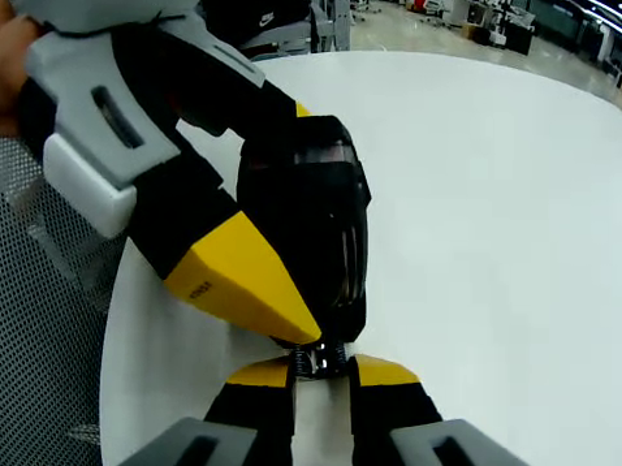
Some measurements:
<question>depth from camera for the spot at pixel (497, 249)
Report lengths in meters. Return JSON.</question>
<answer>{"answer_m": 0.153}</answer>
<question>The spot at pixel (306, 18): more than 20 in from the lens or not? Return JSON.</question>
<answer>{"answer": true}</answer>
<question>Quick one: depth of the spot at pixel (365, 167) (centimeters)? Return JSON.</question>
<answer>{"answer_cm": 20.6}</answer>
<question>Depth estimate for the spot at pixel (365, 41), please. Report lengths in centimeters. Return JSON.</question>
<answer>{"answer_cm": 251.3}</answer>
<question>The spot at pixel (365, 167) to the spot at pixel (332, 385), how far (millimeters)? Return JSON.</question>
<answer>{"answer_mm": 156}</answer>
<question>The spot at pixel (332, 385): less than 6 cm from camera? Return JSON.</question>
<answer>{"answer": false}</answer>
